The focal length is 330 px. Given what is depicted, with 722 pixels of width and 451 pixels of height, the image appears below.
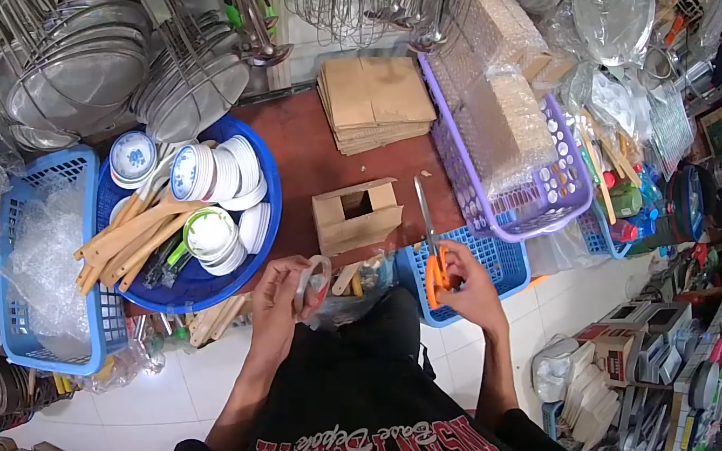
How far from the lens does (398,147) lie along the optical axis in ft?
2.30

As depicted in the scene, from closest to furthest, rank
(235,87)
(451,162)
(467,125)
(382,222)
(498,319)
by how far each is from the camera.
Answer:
(235,87) → (498,319) → (382,222) → (467,125) → (451,162)

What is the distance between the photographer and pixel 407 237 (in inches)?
26.31

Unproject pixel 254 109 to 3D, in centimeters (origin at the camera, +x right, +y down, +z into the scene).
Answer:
(-23.2, -25.5, 67.5)

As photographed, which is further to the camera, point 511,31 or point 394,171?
point 394,171

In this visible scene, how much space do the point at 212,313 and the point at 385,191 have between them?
666 millimetres

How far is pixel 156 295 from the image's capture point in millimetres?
474

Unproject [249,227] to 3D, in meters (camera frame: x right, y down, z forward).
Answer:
(-0.176, 0.004, 0.505)

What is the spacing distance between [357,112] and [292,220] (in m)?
0.26

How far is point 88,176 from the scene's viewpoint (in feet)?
1.36

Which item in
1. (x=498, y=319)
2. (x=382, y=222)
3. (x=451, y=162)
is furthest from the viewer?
(x=451, y=162)

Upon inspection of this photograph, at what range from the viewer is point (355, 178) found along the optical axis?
0.68 metres

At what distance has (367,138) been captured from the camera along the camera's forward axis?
65.6 centimetres

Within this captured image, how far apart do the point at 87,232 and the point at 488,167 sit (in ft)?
2.27

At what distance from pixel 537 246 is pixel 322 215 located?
3.207 feet

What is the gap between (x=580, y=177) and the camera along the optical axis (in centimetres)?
63.6

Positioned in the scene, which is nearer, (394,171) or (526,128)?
(526,128)

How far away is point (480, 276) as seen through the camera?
17.58 inches

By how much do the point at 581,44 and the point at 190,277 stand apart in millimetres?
843

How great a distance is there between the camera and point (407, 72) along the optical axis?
63.2 centimetres

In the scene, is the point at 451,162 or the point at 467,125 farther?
the point at 451,162

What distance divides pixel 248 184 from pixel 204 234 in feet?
0.38

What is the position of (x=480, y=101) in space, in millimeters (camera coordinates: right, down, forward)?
(207, -203, 508)
